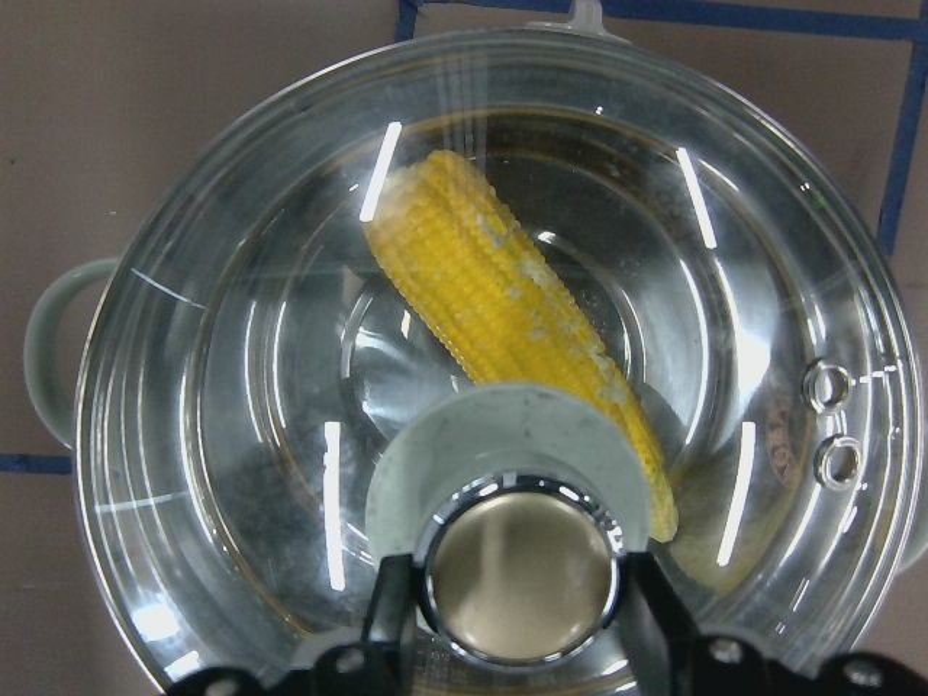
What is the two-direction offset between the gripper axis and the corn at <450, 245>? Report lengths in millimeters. left 18, up 84
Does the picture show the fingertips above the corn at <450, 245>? no
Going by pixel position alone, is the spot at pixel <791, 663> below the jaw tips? yes
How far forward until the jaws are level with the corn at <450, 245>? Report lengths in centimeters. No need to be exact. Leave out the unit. 8
